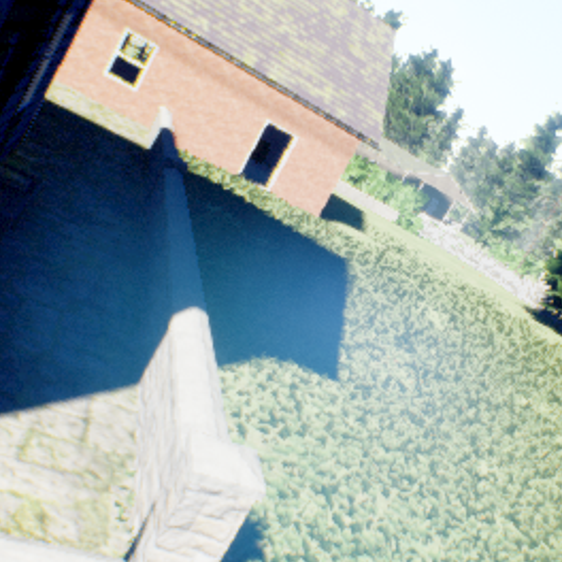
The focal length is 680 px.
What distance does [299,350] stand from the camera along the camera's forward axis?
10234mm

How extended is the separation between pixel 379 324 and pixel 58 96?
11.1m

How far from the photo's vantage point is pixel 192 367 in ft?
18.4

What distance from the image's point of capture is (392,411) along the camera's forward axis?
9671 millimetres

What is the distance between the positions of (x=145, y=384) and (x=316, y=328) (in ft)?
18.2

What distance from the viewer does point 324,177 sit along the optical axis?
956 inches

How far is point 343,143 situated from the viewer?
2396cm

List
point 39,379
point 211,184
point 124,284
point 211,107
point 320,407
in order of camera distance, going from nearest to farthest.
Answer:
point 39,379
point 320,407
point 124,284
point 211,184
point 211,107

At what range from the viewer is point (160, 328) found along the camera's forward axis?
7.05 meters

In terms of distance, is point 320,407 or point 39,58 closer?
point 320,407

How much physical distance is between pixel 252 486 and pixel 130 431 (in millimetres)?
2188

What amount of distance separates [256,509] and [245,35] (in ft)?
65.7

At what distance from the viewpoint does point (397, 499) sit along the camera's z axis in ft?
23.3

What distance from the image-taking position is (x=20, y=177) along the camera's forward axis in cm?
1110

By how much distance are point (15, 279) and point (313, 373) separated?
3906 mm

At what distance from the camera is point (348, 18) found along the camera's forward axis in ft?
87.1

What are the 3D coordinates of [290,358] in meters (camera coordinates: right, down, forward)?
(0.20, 1.05, 9.48)

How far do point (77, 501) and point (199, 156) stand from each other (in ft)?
63.5

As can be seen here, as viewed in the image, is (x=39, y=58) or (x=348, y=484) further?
(x=39, y=58)

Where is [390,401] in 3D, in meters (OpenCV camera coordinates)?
(1.68, 1.78, 10.02)

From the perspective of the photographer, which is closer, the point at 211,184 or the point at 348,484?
the point at 348,484

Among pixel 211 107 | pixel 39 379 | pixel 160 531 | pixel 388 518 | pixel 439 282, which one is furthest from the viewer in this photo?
pixel 439 282

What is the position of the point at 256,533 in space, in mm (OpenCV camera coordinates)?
(-137, 1916, 5374)
